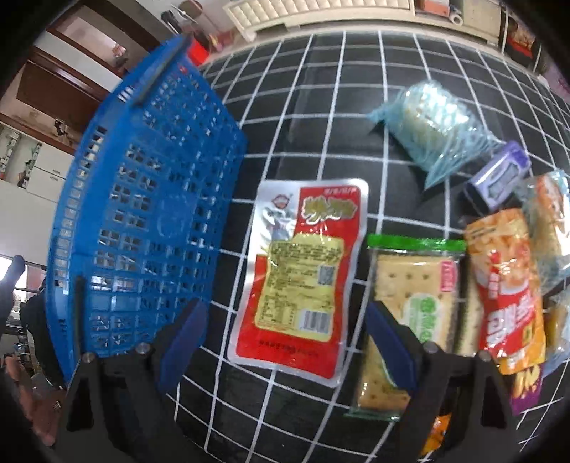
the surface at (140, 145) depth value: 10.5 centimeters
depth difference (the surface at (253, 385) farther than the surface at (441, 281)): 4.4 centimeters
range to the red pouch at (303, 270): 14.7 centimeters
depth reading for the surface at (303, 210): 15.7 centimeters
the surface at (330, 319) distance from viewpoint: 13.4 centimeters
